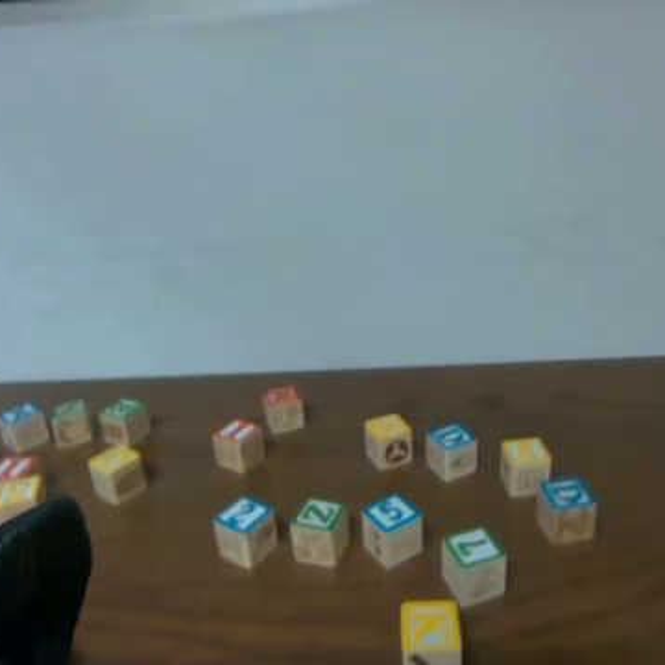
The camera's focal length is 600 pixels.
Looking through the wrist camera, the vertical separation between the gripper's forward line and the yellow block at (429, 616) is 19.5 centimetres down.
